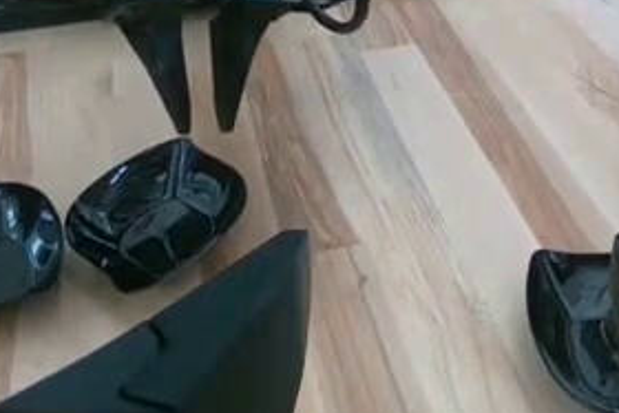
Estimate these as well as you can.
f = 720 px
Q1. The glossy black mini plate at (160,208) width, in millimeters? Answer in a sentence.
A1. The real-world width of the glossy black mini plate at (160,208) is close to 84 millimeters.

